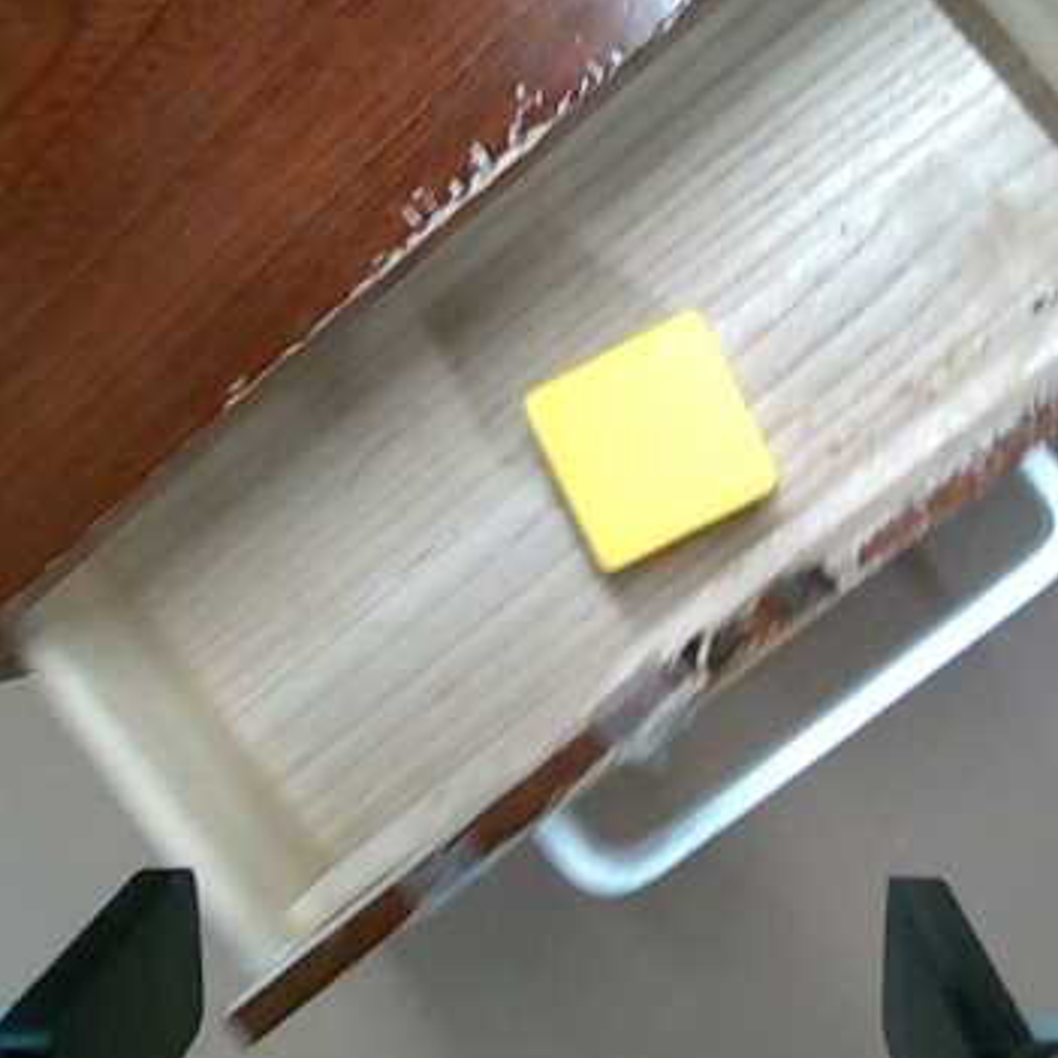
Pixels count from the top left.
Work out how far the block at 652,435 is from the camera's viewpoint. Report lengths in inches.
The block at 652,435 sits about 11.3 in away.
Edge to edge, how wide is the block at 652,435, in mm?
Looks like 51 mm.
